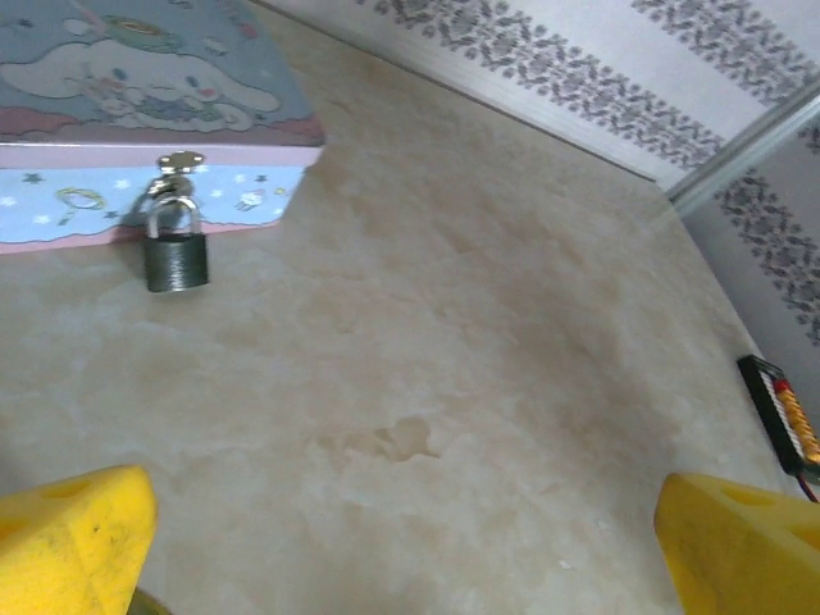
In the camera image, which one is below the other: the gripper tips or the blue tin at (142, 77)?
the gripper tips

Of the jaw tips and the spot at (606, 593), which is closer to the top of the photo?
the jaw tips

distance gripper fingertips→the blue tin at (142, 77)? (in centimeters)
approx 24.6 centimeters

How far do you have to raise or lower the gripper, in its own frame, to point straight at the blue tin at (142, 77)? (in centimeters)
up: 6.8 centimeters

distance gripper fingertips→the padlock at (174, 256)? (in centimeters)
approx 21.4 centimeters

